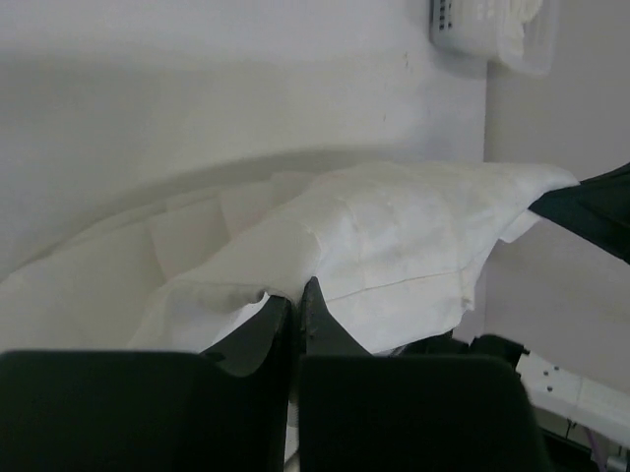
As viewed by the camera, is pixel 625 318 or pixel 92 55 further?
pixel 625 318

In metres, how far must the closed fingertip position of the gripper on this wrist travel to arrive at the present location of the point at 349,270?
0.05

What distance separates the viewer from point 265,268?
0.14 meters

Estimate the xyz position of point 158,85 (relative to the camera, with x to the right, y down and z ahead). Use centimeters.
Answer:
(-10.4, -10.3, 25.6)

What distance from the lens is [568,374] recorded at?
20.96 inches

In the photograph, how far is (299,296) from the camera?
0.12 meters

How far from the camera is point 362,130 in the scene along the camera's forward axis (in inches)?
17.20

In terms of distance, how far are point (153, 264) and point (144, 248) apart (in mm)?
13

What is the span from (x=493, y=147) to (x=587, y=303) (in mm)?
350

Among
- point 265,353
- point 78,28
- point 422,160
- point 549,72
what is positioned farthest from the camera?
point 549,72

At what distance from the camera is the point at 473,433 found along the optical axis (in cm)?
3.0

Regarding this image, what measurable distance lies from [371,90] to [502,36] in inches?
6.87

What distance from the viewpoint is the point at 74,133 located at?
0.734 ft

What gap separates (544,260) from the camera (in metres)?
0.77

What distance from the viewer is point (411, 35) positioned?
0.48 m

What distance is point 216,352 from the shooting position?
0.256ft

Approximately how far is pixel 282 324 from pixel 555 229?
78.8 cm

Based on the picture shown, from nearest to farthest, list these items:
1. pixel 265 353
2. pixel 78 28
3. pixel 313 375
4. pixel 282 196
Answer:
pixel 313 375 < pixel 265 353 < pixel 78 28 < pixel 282 196

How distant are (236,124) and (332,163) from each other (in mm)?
128

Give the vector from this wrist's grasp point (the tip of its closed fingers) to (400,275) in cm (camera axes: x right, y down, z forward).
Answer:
(5.5, 0.4, 7.4)

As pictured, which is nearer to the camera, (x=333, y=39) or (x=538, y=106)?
(x=333, y=39)

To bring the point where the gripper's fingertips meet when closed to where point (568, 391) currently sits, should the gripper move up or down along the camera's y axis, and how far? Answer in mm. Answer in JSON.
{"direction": "down", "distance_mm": 188}

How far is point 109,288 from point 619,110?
752 mm

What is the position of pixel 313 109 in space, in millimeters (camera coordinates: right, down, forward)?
(-1, -125, 371)

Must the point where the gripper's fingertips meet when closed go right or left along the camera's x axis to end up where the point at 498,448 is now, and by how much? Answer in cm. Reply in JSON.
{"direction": "right", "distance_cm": 2.0}

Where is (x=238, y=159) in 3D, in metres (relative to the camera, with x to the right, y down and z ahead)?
(-0.062, -0.065, 0.315)

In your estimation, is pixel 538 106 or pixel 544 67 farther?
pixel 538 106
